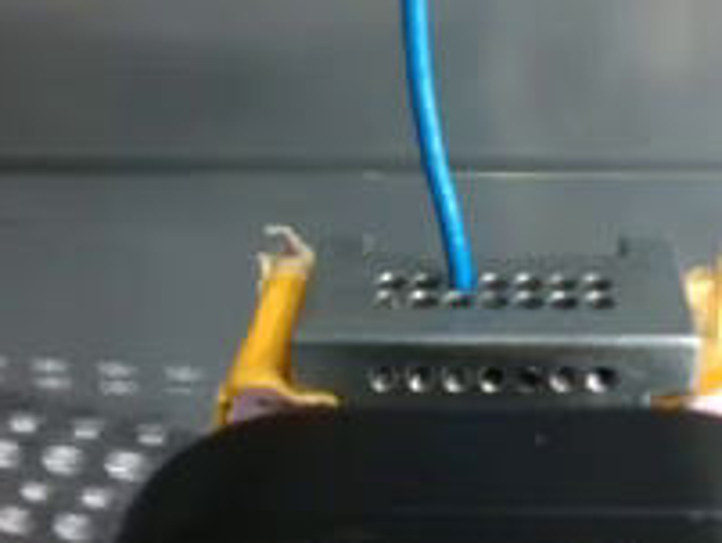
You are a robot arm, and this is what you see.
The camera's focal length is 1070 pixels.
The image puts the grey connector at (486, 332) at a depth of 4.5 in.
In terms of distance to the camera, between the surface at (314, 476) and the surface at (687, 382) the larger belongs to the surface at (687, 382).
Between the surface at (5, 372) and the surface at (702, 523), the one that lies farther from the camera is the surface at (5, 372).
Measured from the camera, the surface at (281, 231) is 10.0 in away.
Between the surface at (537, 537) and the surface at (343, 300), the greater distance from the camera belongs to the surface at (343, 300).
